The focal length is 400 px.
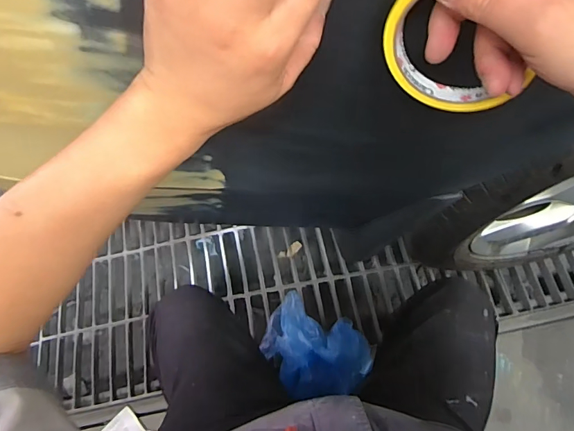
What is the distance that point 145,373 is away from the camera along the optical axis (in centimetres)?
92.6

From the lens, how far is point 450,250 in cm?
73.7

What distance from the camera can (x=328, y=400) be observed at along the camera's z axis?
0.46 meters

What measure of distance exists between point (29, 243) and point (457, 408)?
600mm

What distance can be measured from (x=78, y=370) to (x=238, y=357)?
0.53 m

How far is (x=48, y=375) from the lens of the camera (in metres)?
0.96

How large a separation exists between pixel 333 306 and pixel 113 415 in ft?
1.86

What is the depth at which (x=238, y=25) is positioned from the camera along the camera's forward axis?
206 millimetres

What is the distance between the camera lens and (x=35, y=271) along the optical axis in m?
0.26

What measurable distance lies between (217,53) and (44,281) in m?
0.19

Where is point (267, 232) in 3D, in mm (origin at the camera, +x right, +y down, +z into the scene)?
(-51, 43, 1030)

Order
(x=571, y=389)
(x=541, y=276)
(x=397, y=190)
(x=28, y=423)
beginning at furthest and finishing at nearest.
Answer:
(x=541, y=276) → (x=571, y=389) → (x=397, y=190) → (x=28, y=423)

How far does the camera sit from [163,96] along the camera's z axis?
0.809ft

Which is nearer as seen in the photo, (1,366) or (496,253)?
(1,366)

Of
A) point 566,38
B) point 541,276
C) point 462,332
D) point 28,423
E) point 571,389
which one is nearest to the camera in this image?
point 566,38

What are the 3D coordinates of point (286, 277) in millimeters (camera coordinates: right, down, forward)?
(-1, 157, 1015)

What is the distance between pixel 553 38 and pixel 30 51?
0.31m

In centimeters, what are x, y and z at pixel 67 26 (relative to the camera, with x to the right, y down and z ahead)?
(-14.1, -12.1, 25.8)

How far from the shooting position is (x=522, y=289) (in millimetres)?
1025

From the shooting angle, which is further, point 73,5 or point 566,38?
point 73,5

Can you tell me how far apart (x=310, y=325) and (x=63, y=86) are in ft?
2.33

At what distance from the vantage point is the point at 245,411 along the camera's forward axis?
0.61 metres
